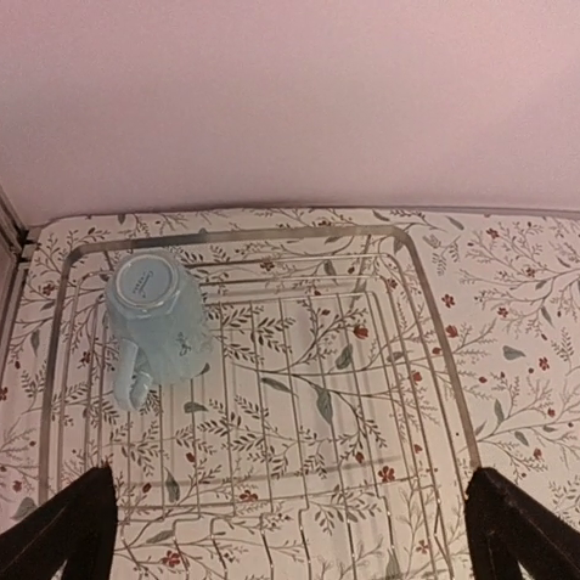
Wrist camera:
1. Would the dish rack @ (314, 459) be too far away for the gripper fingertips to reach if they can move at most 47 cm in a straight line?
No
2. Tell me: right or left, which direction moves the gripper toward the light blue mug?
left
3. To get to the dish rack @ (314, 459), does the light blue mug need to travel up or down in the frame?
down
